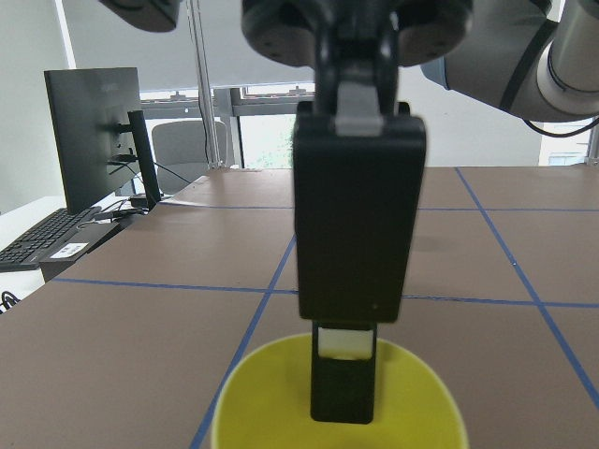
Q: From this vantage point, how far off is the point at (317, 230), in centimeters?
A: 12.1 cm
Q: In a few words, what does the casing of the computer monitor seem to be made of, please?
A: Black plastic
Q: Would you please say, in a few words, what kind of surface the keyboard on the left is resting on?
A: A white desk or tabletop
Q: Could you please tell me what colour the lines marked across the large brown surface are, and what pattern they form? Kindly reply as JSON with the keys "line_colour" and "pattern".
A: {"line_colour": "blue", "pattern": "grid"}
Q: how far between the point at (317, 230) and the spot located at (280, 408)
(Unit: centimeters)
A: 9.4 cm
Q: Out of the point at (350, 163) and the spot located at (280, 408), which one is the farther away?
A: The spot located at (280, 408)
